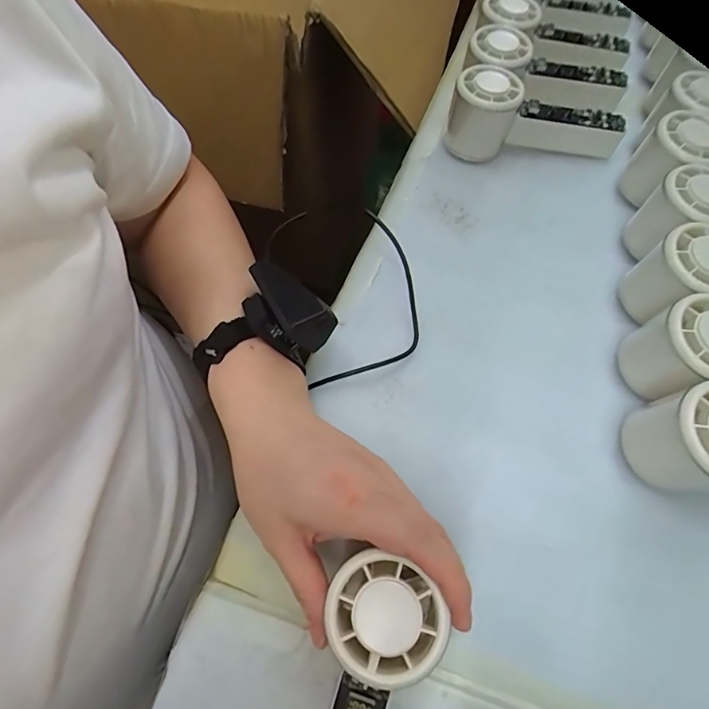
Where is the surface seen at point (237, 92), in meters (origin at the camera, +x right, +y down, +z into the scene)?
(-0.106, -0.238, 0.414)

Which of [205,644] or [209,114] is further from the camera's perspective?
[209,114]

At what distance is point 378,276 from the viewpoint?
361 mm

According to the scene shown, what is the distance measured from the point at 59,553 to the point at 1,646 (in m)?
0.040

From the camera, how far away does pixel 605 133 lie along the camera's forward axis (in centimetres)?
39.3

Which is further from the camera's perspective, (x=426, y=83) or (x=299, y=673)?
(x=426, y=83)

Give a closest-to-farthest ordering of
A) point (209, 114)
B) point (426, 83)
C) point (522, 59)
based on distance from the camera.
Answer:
point (522, 59), point (209, 114), point (426, 83)

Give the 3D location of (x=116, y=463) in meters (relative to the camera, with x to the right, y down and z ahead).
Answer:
(-0.122, 0.056, 0.234)

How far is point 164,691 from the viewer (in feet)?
0.807

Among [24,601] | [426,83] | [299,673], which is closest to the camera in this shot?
[24,601]

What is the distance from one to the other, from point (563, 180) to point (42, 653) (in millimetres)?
473

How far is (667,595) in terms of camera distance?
269 millimetres

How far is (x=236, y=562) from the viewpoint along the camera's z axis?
0.904 ft

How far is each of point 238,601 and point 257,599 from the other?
1.1 centimetres

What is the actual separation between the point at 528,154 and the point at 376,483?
0.334 meters

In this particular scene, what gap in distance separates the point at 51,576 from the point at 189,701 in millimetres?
104

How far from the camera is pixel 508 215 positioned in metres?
0.380

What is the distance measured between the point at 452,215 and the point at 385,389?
0.174 metres

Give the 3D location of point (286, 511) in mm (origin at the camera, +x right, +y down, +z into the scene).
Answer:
(-34, 78, 228)

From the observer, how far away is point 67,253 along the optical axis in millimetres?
202

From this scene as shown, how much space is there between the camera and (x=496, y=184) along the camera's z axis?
393mm

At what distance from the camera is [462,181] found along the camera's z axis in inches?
15.72
